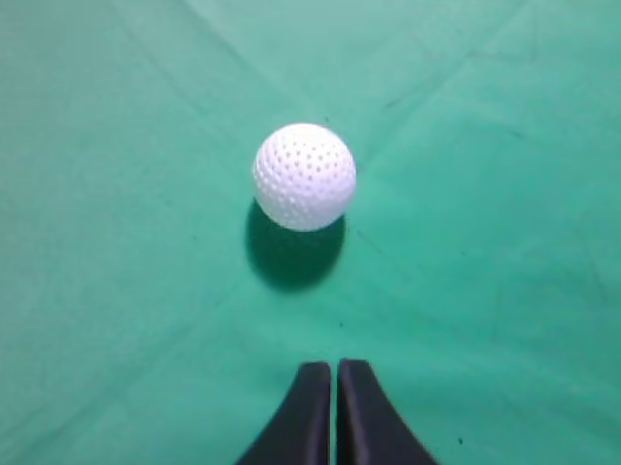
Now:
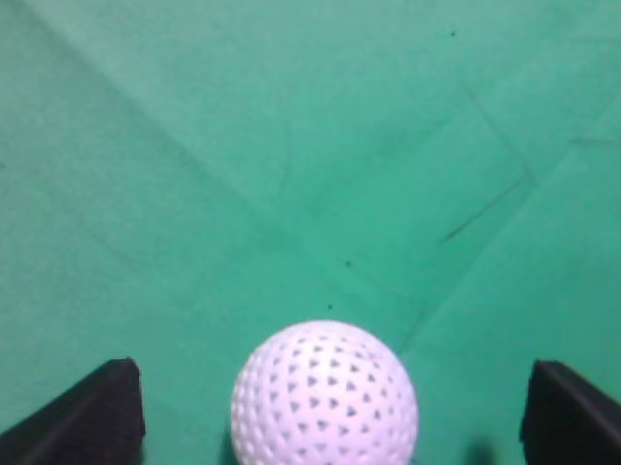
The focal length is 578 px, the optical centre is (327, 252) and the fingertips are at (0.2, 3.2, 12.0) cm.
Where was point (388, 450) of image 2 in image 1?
[335, 185]
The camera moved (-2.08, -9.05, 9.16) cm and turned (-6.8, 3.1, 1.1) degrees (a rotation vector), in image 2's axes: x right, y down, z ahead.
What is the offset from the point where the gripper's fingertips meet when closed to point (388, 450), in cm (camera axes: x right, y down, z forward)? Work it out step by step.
Same point in image 1: (335, 185)
Lens distortion: small
With the camera's turn undone = (335, 185) rotated by (6.8, -3.1, -1.1) degrees = (302, 114)
Parallax in y = 114 − 450 = -336 px
Pixels from centre = 114 − 252 = -138 px
Depth = (focal length × move down − pixels from centre × move ahead) ÷ parallax = (578 × (-9.05) − (-138) × 9.16) ÷ (-336) = (-5230.9 − (-1264.08)) ÷ (-336) = -3966.82 ÷ (-336) = 11.8 cm
Right of the camera = (x − centre x) × depth ÷ focal length = (388 − 327) × 11.8 ÷ 578 = 1.2 cm
Down from the camera = (y − centre y) × depth ÷ focal length = (450 − 252) × 11.8 ÷ 578 = 4.0 cm
From the fingertips = (right, down, depth) − fingertips = (1.2, 4.0, 11.8) − (0.2, 3.2, 12.0) = (1.0, 0.8, -0.2) cm
Between the fingers? yes
